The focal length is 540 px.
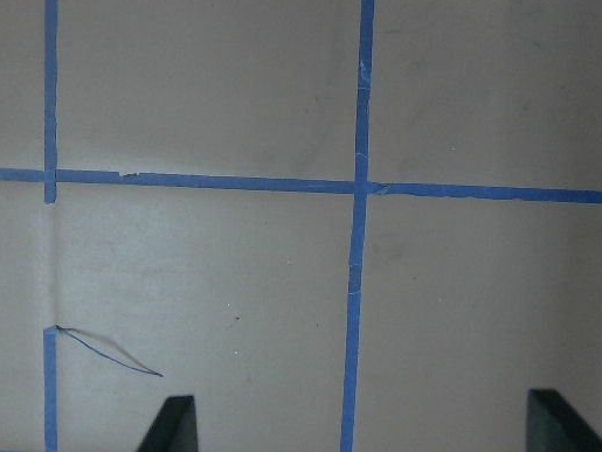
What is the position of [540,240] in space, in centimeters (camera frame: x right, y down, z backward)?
(19.0, 1.1, -42.7)

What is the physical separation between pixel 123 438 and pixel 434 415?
26.0 cm

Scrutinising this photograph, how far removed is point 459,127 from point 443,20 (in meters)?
0.083

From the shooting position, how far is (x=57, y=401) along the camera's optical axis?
1.521ft

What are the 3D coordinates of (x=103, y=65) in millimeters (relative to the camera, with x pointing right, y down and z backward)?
(-154, -125, -425)

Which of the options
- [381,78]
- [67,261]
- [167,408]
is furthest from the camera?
[67,261]

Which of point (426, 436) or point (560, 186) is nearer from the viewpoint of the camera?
point (560, 186)

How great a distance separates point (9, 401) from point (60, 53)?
29.0cm

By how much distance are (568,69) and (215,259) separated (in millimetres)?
314

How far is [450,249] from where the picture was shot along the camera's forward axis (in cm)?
43.1

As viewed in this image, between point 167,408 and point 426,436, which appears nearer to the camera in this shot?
point 167,408

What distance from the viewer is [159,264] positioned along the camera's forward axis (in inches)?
17.48

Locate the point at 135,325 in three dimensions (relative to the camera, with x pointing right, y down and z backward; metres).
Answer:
(-0.135, 0.081, -0.452)

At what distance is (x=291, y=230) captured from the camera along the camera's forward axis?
0.435m

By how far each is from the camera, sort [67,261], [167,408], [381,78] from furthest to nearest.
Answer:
[67,261]
[381,78]
[167,408]

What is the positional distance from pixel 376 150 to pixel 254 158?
0.097 metres

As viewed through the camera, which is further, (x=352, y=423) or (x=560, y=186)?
(x=352, y=423)

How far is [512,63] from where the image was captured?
0.410 meters

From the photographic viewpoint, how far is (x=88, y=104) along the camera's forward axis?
16.90 inches

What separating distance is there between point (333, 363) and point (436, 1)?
0.297 metres

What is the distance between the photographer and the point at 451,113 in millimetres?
417

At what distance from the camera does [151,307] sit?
44.9cm

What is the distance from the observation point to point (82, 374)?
459 mm
